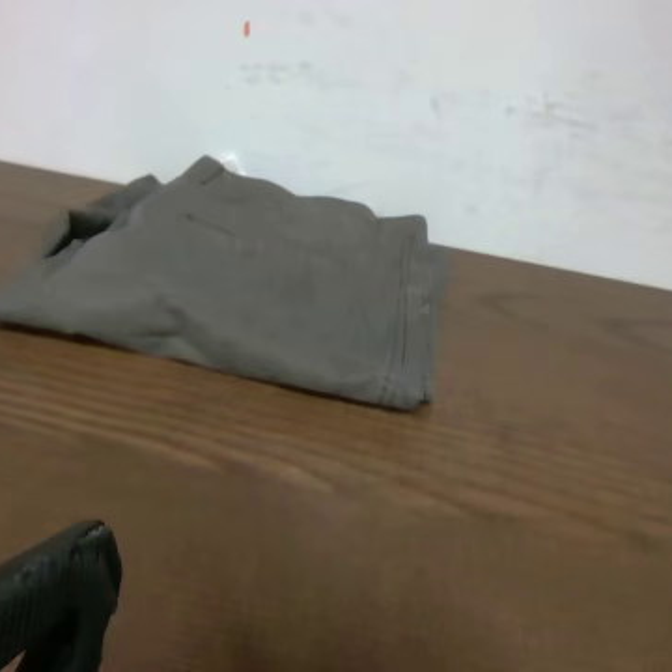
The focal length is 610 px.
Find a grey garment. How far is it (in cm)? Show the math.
Position in the image: (223, 273)
Endpoints: (56, 229), (435, 312)
Apparent size = √((435 − 56)² + (312 − 229)²) = 388 px
Physical size ≈ 28.4 cm
Depth = focal length × physical size / apparent size = 610 × 28.4 / 388 = 44.6 cm
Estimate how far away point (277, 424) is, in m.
0.356
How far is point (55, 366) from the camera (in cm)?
36.6
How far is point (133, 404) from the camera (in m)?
0.351
